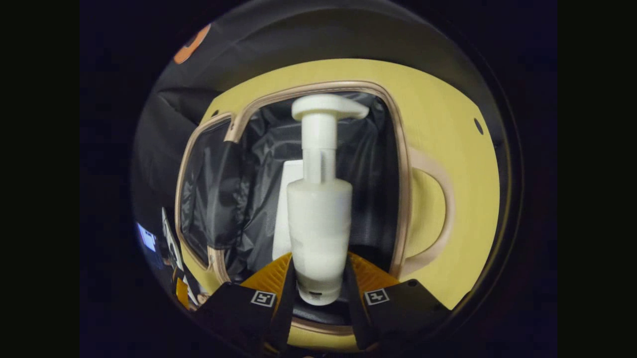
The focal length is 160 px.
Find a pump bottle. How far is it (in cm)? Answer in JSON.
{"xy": [318, 223], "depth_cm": 9.2}
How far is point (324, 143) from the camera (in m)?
0.086
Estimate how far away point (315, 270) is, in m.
0.102
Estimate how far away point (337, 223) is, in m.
0.093
